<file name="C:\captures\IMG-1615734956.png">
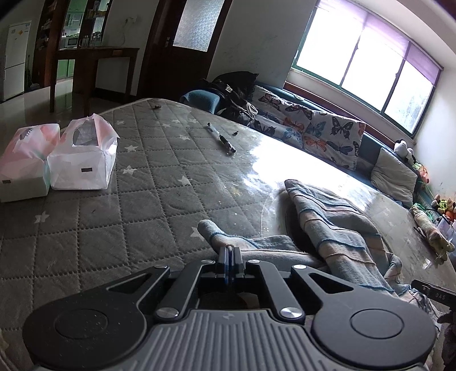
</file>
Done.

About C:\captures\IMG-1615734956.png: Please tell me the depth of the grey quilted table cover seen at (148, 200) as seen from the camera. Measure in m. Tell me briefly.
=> I'd say 0.26 m.
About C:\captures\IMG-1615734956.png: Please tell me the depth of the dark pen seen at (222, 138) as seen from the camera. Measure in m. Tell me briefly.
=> Roughly 0.45 m from the viewpoint.
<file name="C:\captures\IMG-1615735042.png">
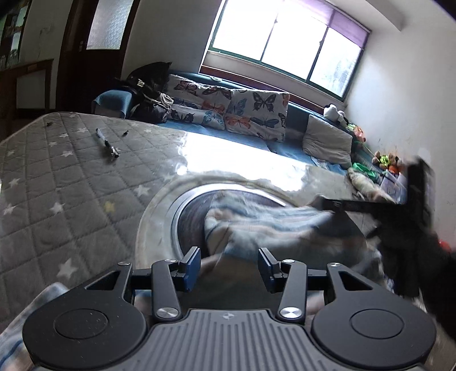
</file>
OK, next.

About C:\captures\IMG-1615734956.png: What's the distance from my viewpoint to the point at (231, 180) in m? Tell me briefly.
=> That's 0.35 m.
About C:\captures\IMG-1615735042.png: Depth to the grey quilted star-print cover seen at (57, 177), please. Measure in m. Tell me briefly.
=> Close to 0.25 m.
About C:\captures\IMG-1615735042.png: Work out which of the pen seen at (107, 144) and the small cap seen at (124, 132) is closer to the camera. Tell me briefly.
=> The pen is closer to the camera.
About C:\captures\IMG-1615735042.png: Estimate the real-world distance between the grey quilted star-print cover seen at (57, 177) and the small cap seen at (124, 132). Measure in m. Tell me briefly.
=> I get 0.21 m.
